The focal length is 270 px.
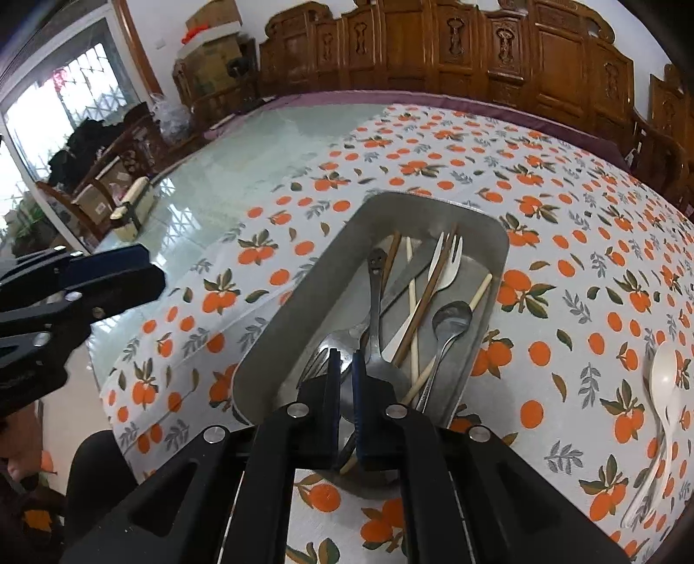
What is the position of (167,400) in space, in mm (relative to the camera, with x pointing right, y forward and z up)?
(-173, 203, -105)

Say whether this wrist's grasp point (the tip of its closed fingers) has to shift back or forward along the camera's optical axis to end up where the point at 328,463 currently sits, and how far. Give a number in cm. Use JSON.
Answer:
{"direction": "back", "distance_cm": 6.2}

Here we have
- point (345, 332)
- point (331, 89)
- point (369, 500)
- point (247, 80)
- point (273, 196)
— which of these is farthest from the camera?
point (247, 80)

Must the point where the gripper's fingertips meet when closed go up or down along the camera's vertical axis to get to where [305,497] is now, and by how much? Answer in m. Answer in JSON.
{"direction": "down", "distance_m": 0.104}

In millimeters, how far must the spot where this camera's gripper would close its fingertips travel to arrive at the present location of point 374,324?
80

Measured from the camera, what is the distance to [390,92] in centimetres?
96.5

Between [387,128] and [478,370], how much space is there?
1.487 ft

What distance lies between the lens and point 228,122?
1.19 m

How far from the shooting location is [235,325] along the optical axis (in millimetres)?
239

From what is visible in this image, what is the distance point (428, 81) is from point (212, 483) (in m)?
1.36

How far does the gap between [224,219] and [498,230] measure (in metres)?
0.36

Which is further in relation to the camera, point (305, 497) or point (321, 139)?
point (321, 139)

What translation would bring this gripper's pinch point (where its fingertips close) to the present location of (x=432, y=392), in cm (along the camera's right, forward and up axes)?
(5.9, 4.0, -3.3)

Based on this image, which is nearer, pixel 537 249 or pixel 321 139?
pixel 537 249

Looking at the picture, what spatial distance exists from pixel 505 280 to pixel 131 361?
413 mm

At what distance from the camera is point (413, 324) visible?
0.623ft

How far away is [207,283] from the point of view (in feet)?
0.93

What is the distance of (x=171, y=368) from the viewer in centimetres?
22.3

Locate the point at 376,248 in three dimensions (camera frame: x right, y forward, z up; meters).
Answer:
(0.030, 0.253, 0.043)

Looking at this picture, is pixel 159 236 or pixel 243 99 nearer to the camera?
pixel 159 236

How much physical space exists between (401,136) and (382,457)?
1.555ft

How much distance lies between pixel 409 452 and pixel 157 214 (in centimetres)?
62.2

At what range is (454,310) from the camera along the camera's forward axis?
19.8cm

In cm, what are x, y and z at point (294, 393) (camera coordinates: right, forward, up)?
(-3.9, 19.0, -7.6)

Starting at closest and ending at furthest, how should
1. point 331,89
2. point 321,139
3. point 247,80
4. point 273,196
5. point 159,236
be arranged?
point 273,196
point 159,236
point 321,139
point 331,89
point 247,80

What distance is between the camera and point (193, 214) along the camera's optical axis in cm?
40.6

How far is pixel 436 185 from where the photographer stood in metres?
0.30
